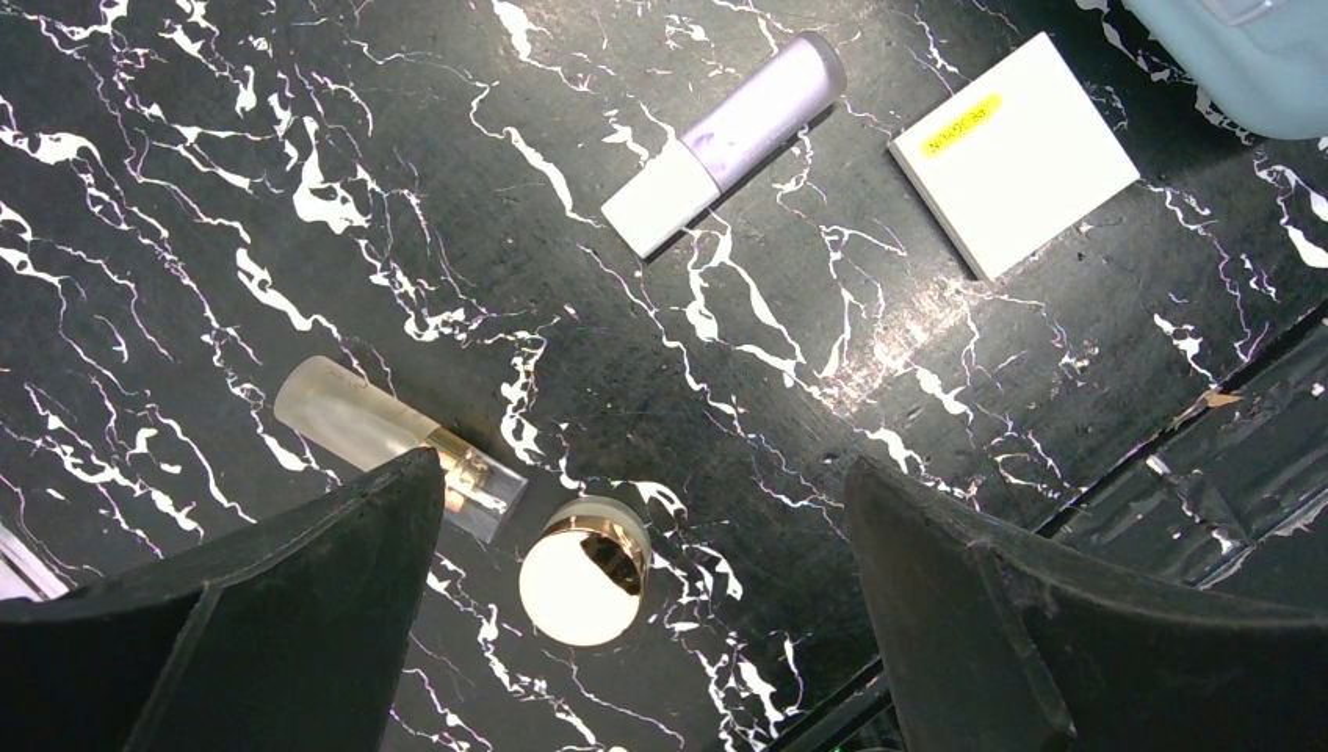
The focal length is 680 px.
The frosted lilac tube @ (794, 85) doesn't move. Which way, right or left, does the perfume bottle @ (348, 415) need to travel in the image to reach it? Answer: right
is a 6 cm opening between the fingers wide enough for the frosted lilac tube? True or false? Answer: true
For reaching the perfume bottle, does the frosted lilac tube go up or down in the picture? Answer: down
